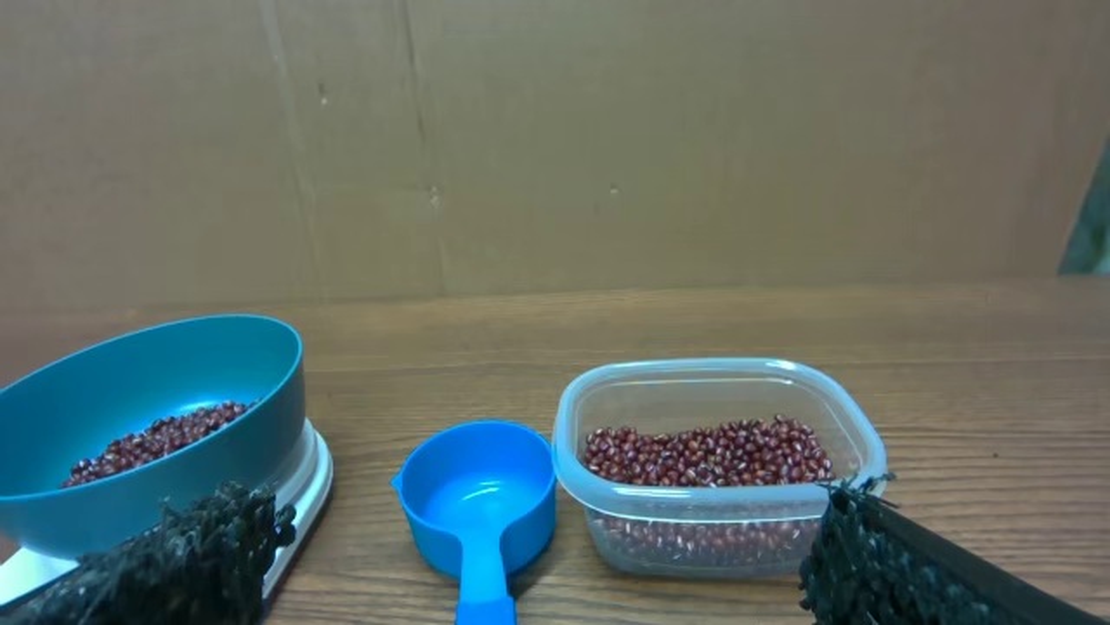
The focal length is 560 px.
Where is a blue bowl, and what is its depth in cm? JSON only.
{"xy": [191, 363], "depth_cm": 37.9}
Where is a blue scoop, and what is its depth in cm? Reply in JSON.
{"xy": [476, 478], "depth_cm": 35.1}
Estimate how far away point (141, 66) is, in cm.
56.0
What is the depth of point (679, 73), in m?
0.530
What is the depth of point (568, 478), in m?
0.265
